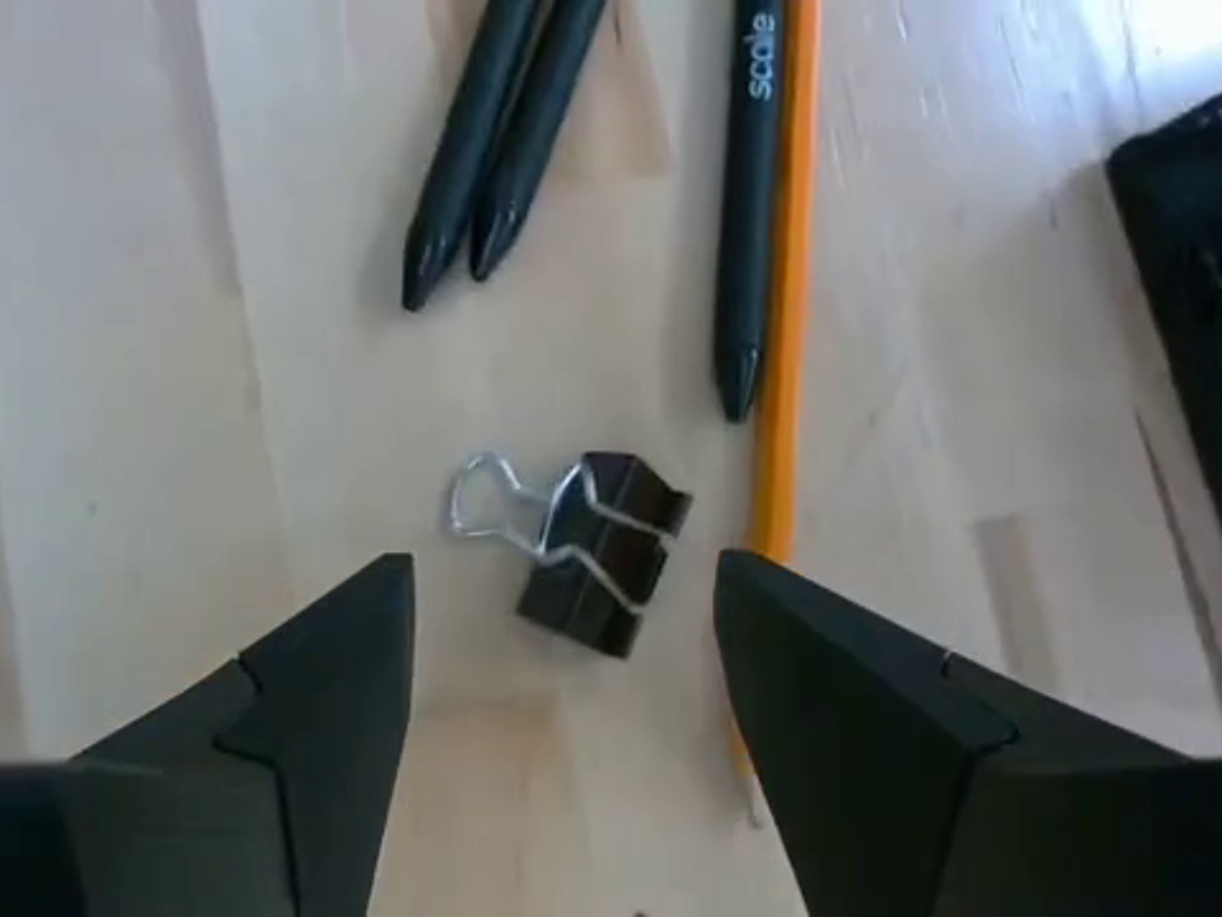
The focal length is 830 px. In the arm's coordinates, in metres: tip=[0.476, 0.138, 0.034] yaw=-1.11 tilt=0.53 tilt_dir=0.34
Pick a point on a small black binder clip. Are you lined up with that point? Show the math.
Small black binder clip: at (591, 554)
Going straight down, the gripper lands at: (552, 598)
Gap right in the picture ≈ 0.006 m
Gap up in the picture ≈ 0.008 m
Picture right, in the arm's axes = (cos(yaw), sin(yaw)) = (cos(-1.11), sin(-1.11)) = (0.445, -0.896)
Picture up, in the arm's axes = (-sin(yaw), cos(yaw)) = (0.896, 0.445)
Move = gap right · picture right + gap up · picture up = 0.006 · (0.445, -0.896) + 0.008 · (0.896, 0.445) = (0.010, -0.002) m
Target = tip + move = (0.476, 0.138) + (0.010, -0.002) = (0.486, 0.136) m
Distance to move = √(0.010² + (-0.002)²) = 0.010 m
Lined up (within 0.02 m)? 0.010 < 0.02, so yes
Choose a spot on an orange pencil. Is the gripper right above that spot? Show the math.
Orange pencil: at (787, 306)
Going straight down, the gripper lands at: (552, 598)
Gap right in the picture ≈ 0.047 m
Gap up in the picture ≈ 0.056 m
Picture right, in the arm's axes = (cos(yaw), sin(yaw)) = (cos(-1.11), sin(-1.11)) = (0.445, -0.896)
Picture up, in the arm's axes = (-sin(yaw), cos(yaw)) = (0.896, 0.445)
Move = gap right · picture right + gap up · picture up = 0.047 · (0.445, -0.896) + 0.056 · (0.896, 0.445) = (0.071, -0.017) m
Target = tip + move = (0.476, 0.138) + (0.071, -0.017) = (0.547, 0.121) m
Distance to move = √(0.071² + (-0.017)²) = 0.073 m
Lined up (within 0.02 m)? 0.073 ≥ 0.02, so no
